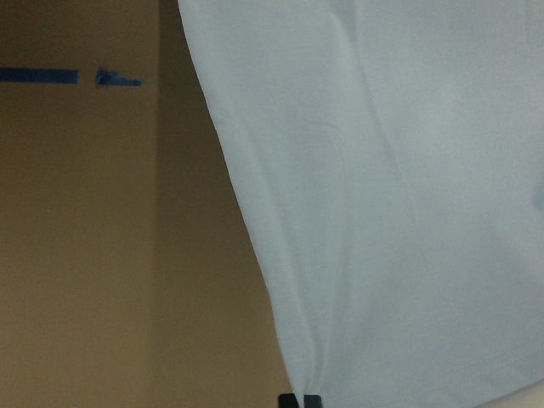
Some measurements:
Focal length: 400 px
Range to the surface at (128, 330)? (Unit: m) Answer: 0.345m
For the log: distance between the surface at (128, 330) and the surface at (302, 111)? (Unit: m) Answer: 0.237m
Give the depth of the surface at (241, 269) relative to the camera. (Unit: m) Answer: 0.346m
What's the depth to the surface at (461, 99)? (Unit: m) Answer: 0.334m
